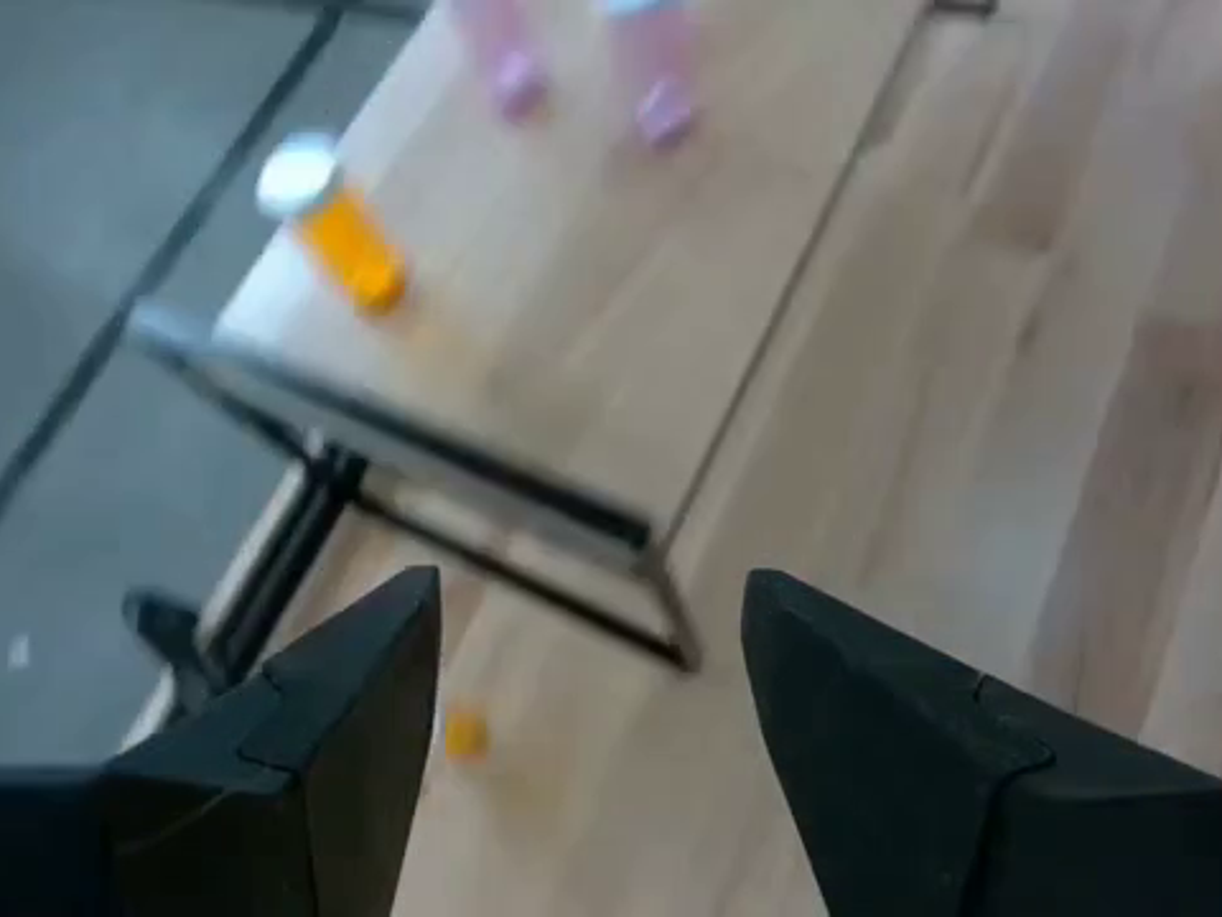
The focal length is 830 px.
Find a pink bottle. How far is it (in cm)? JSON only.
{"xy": [665, 85], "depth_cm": 27.3}
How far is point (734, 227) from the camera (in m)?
0.27
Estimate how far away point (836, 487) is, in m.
0.38
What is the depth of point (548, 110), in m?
0.31
